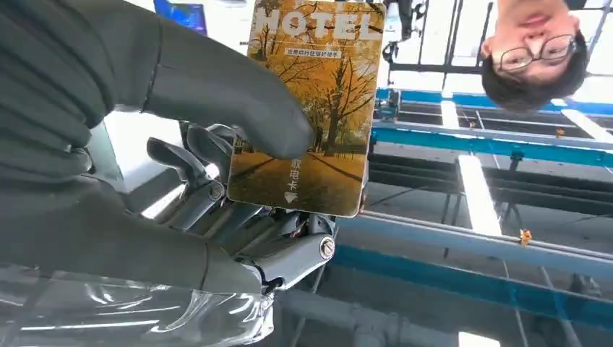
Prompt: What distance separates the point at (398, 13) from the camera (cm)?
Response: 369 centimeters.

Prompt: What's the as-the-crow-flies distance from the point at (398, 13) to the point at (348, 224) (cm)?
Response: 276 centimeters.

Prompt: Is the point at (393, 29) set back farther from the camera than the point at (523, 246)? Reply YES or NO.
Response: YES.

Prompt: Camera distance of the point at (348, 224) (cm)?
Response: 236 centimeters.

